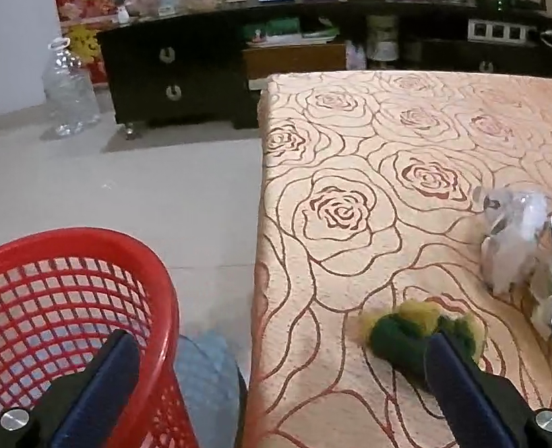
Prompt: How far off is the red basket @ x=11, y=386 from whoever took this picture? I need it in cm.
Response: 23.7 cm

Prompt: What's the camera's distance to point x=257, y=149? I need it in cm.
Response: 133.8 cm

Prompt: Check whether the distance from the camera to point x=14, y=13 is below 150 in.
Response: Yep

